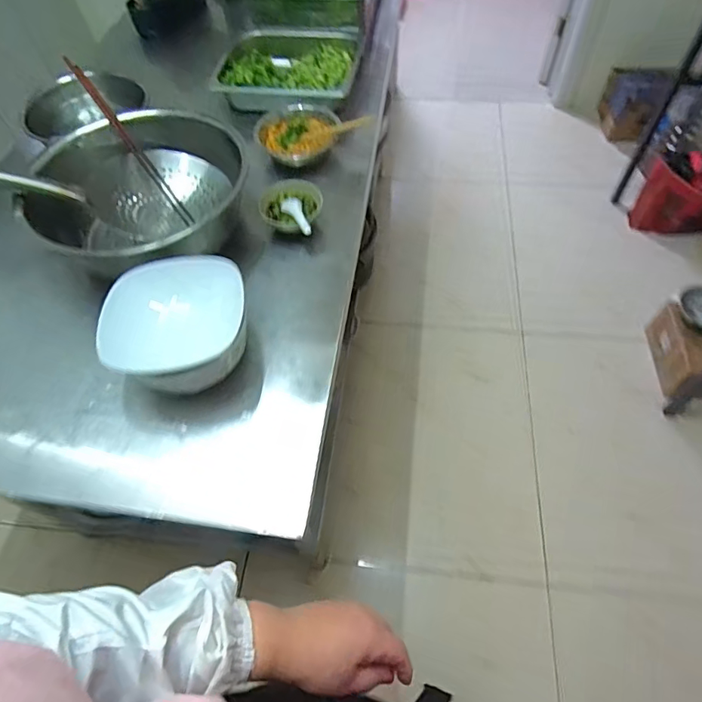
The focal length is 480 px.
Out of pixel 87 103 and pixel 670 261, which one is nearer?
pixel 87 103

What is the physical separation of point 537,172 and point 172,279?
185.8cm

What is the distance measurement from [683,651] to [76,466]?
151.4cm

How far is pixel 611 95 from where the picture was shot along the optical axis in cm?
210.6

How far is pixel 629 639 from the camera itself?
1.284 m

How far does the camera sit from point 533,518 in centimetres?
124.5

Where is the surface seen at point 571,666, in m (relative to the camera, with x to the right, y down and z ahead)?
(0.618, 0.885, 1.351)

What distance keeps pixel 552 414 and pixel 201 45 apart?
157.9 centimetres

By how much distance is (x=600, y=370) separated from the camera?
158.6 cm

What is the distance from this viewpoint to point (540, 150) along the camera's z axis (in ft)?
7.577

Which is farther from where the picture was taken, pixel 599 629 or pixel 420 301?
pixel 420 301

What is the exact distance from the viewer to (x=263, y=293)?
2.644ft

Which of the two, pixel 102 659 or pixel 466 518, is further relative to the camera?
pixel 466 518

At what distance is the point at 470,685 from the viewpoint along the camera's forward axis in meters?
1.077

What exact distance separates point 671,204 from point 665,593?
1257mm

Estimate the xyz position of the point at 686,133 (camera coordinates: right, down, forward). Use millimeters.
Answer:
(1306, -848, 1873)

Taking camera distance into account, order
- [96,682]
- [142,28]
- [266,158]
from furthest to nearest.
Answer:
[142,28] > [266,158] > [96,682]

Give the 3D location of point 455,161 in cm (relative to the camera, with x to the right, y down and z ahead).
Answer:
(49.0, -88.9, 225.4)

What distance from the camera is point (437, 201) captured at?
6.602ft

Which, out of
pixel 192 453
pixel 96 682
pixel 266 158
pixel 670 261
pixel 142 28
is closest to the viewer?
pixel 96 682

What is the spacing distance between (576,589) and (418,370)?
0.773m

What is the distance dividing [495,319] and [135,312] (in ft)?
4.238

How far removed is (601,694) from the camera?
4.243ft
